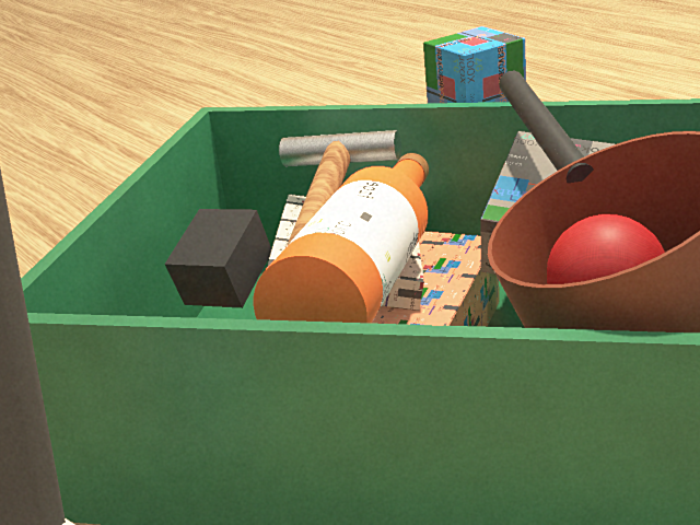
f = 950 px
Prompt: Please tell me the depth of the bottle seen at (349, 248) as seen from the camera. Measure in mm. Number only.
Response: 613

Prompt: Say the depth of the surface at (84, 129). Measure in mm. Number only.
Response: 1467

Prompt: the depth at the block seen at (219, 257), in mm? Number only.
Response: 721

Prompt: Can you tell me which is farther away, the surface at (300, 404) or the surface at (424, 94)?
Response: surface at (424, 94)

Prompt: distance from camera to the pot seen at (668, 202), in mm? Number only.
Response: 667

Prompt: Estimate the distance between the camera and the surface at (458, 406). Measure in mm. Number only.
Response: 566

